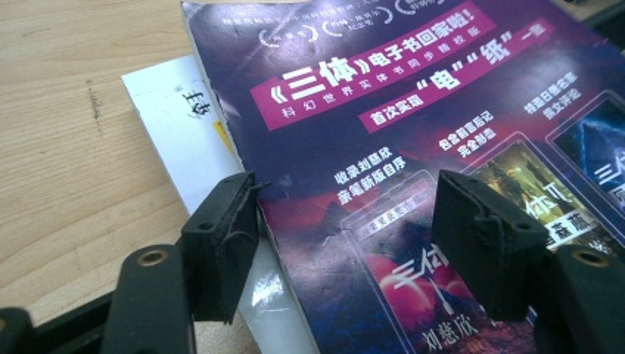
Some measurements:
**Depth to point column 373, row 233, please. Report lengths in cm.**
9.3 centimeters

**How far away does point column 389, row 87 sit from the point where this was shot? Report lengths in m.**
0.135 meters

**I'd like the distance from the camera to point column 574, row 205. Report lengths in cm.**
10.0 centimeters

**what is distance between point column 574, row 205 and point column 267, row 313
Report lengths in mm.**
99 millimeters

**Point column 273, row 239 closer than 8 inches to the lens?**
yes

